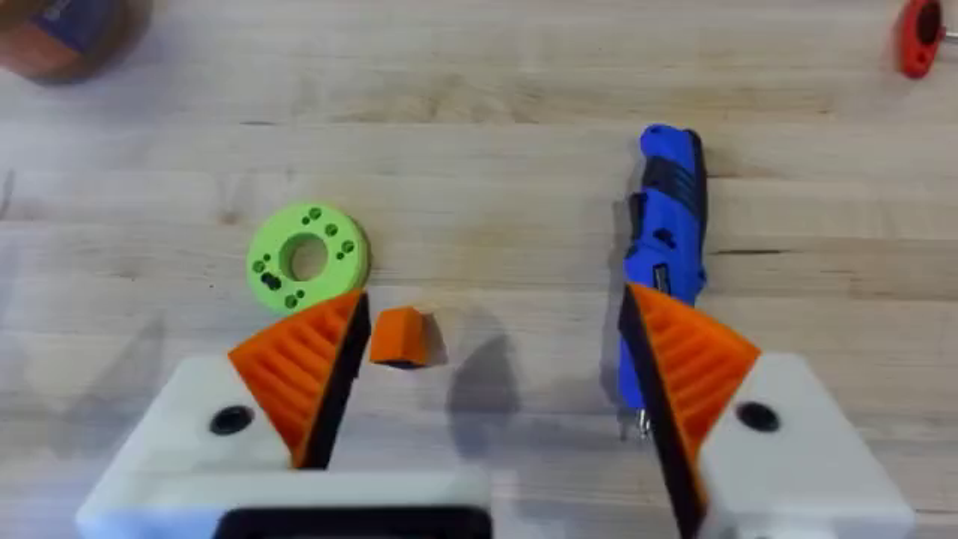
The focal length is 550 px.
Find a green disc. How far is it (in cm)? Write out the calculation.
Position in the image: (304, 223)
Edge pixels: (247, 276), (362, 232)
Span in pixels = √((362 - 247)² + (276 - 232)²) = 123 px
True span ≈ 9.2 cm
Distance = focal length · true span / span in pixels = 550 · 9.2 / 123 = 41.1 cm
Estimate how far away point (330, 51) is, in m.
0.475
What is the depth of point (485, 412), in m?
0.395
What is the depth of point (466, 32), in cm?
46.9
